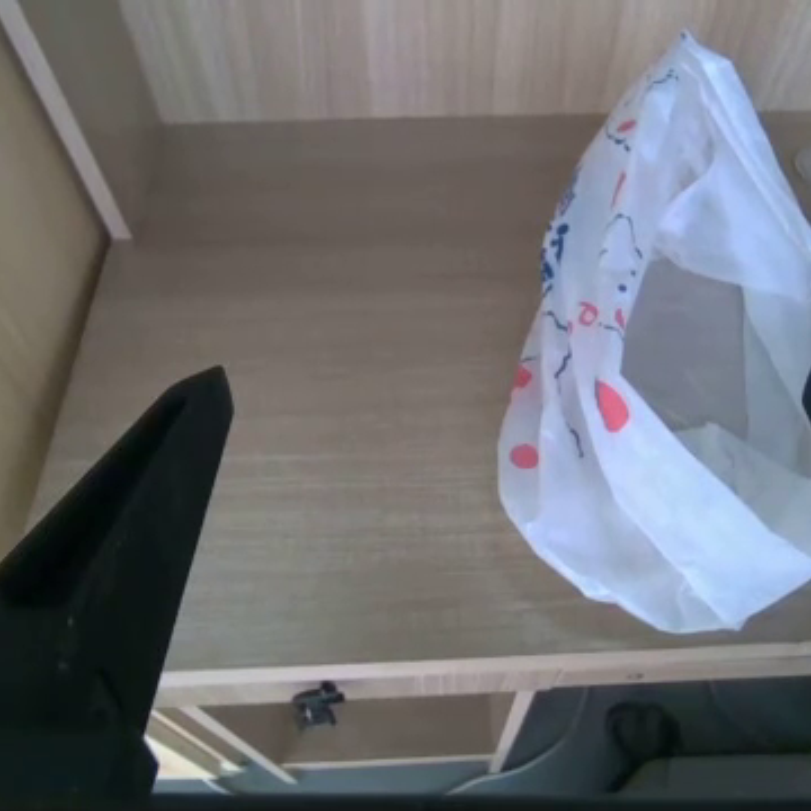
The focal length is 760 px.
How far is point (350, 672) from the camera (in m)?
0.379
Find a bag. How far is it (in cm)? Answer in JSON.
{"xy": [683, 386], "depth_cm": 46.4}
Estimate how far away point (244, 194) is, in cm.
56.4
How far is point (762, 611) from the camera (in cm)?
39.2
